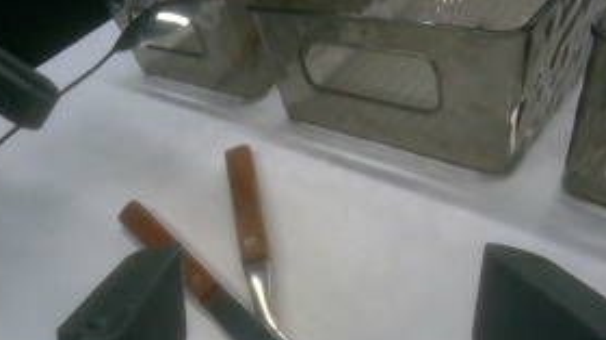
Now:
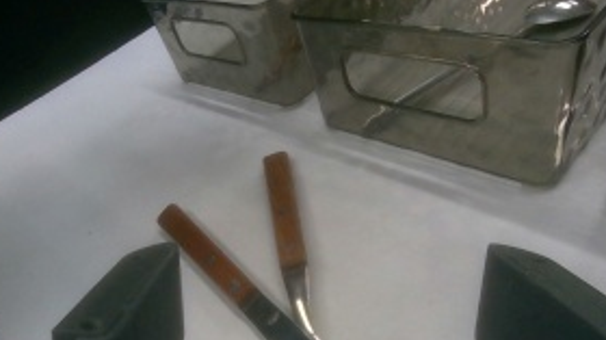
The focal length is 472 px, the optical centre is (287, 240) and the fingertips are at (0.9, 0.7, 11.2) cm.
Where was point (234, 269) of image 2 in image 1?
[195, 265]
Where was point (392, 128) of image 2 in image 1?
[353, 120]
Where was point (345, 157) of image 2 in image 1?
[307, 149]
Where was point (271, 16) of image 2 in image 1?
[229, 7]
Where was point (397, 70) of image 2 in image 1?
[357, 61]
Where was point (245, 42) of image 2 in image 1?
[204, 34]
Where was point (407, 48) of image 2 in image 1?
[364, 40]
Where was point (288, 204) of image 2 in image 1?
[251, 198]
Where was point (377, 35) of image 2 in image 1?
[333, 26]
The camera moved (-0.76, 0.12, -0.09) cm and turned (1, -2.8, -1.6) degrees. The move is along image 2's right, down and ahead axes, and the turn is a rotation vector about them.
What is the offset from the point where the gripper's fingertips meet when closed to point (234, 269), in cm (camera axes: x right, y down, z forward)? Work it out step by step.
In image 1: (195, 265)
Lens distortion: small
Corrected for the turn = (195, 265) rotated by (-1, 2.8, 1.6) degrees = (218, 271)
Parallax in x = 218 − 234 = -16 px
Pixels from centre = 218 − 287 = -69 px
Depth = (focal length × move right − pixels from centre × move ahead) / parallax = (472 × (-0.76) − (-69) × (-0.09)) / (-16) = (-358.72 − 6.21) / (-16) = -364.93 / (-16) = 22.8 cm
Right of the camera = (x − centre x) × depth / focal length = (234 − 287) × 22.8 / 472 = -2.6 cm
Down from the camera = (y − centre y) × depth / focal length = (269 − 240) × 22.8 / 472 = 1.4 cm
Offset = (right, down, depth) − fingertips = (-2.6, 1.4, 22.8) − (0.9, 0.7, 11.2) = (-3.5, 0.7, 11.6) cm
Would closing now pinch that exact spot? no
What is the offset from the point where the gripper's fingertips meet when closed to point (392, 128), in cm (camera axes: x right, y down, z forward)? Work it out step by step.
In image 1: (353, 120)
Lens distortion: small, but the shift is too small to rely on once the turn is undone
Depth ≈ 27.0 cm
Right of the camera = (x − centre x) × depth / focal length = (392 − 287) × 27.0 / 472 = 6.0 cm
Down from the camera = (y − centre y) × depth / focal length = (128 − 240) × 27.0 / 472 = -6.4 cm
Offset = (right, down, depth) − fingertips = (6.0, -6.4, 27.0) − (0.9, 0.7, 11.2) = (5.1, -7.1, 15.8) cm
Would closing now pinch that exact spot? no
